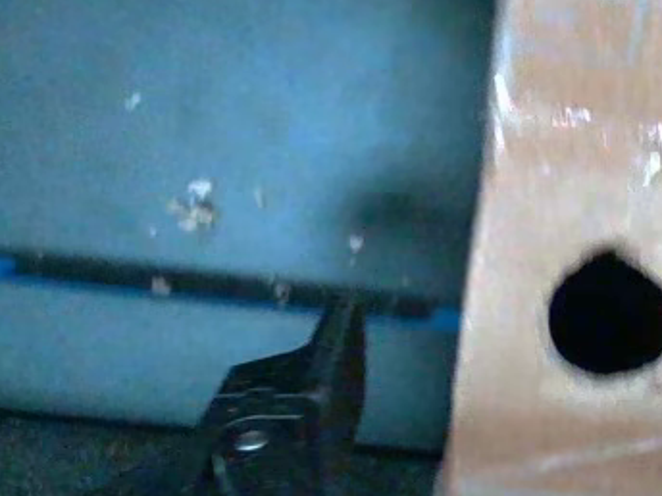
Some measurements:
Point (376, 62) has a depth from the camera of 233 mm.
The z-distance from the camera to point (293, 93) is 238 mm.
The direct distance between point (420, 270) and point (376, 62) works out to 58 mm.
A straight line from point (218, 6) to point (308, 252) would be 70 mm long.
